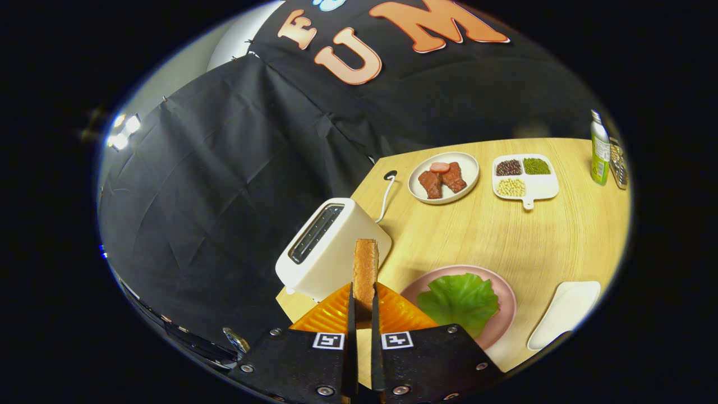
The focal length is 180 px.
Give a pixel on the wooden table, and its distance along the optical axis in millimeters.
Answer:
(505, 236), 263 millimeters

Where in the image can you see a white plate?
(468,168)

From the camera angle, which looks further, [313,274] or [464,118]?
[464,118]

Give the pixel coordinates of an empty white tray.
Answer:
(566, 320)

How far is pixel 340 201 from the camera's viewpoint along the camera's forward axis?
1.211 feet

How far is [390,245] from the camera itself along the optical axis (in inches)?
16.08

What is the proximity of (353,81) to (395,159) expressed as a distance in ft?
1.59

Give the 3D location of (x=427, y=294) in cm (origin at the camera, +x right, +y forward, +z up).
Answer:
(10.8, 26.7, -16.4)

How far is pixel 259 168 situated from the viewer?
869 mm

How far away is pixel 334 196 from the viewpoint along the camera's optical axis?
1.17 metres

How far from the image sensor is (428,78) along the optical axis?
18.16 inches

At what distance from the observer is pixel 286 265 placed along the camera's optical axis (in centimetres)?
30.4

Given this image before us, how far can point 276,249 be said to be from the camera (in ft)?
3.08

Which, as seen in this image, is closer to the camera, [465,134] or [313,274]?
[313,274]

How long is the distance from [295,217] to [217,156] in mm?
614

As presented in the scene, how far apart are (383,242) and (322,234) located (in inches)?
5.42

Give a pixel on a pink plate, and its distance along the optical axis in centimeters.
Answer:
(502,297), 17.7 centimeters

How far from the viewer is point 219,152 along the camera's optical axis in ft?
2.30

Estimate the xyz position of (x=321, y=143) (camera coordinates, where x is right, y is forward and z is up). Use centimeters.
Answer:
(-25.6, 103.9, 46.3)

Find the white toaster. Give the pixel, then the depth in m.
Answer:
(331, 247), 0.298 m

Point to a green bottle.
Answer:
[599, 151]

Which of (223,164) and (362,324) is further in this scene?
(223,164)

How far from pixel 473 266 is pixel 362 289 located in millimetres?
209
